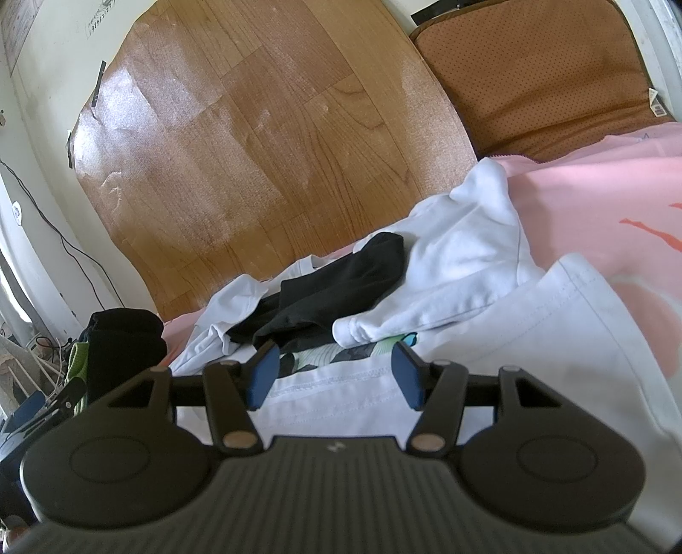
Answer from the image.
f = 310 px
Has pixel (149, 348) got more than 10 in of space between it and the camera? (Y/N)
Y
What's the camera depth reading for pixel (565, 249)? I need it in inches. A rough figure will do. Digits only.
7
Pixel (70, 247) to pixel (387, 15), how far? I need it in inches. A rough figure will do. Digits only.
38
Tell me the distance from the viewpoint to pixel (492, 195). I need it in inches. A rough figure will do. Digits only.
10
Is pixel (70, 247) nearer the camera than pixel (403, 94) is? (Y/N)
N
How long would a straight line from pixel (492, 195) to pixel (565, 249) be? I need it in inches. A rough figure will do. Digits only.
4
Less than 20 in between the lens and pixel (529, 157)? (Y/N)
Y
Find the real distance, not the image one, between pixel (529, 157) and pixel (403, 94). I need it in inches. A rough figure will do. Digits only.
7
